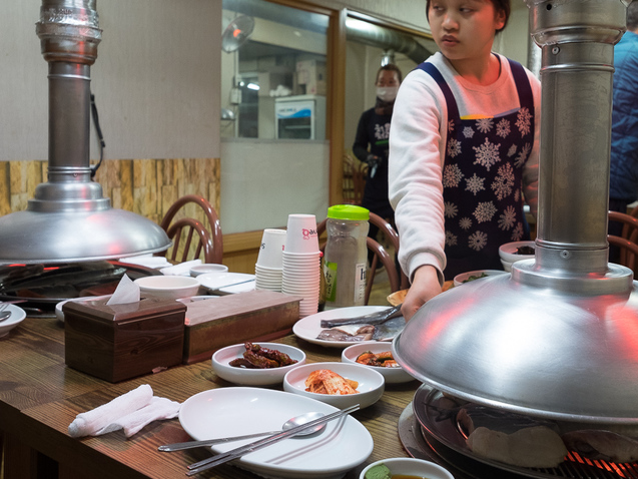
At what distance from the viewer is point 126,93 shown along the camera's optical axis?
4065 mm

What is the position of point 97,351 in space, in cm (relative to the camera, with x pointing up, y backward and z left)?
(-19, -114, 37)

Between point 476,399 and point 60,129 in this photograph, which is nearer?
point 476,399

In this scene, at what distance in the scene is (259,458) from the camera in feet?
2.53

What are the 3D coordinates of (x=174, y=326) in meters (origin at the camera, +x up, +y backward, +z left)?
(-0.15, -1.18, 0.25)

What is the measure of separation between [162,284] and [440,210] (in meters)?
0.73

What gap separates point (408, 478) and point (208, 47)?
13.9 ft

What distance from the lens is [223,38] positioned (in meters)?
4.89

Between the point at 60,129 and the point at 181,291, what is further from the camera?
the point at 60,129

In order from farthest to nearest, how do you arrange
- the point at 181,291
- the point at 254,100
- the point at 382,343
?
the point at 254,100
the point at 181,291
the point at 382,343

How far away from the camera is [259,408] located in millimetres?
931

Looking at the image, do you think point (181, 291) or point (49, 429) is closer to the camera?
point (49, 429)

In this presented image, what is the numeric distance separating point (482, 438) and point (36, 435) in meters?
0.63

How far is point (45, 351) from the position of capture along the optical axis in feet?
4.33

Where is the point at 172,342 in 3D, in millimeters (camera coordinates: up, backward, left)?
(-180, -1180, 254)

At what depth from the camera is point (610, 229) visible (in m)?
3.03

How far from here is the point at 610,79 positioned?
0.78 metres

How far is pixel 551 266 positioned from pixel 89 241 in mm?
1230

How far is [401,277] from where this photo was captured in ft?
7.39

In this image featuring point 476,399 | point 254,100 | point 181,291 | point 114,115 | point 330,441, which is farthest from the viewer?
point 254,100

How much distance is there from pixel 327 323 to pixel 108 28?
3.15 meters

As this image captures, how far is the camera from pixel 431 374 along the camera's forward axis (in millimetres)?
738

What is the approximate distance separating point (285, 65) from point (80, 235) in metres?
3.99
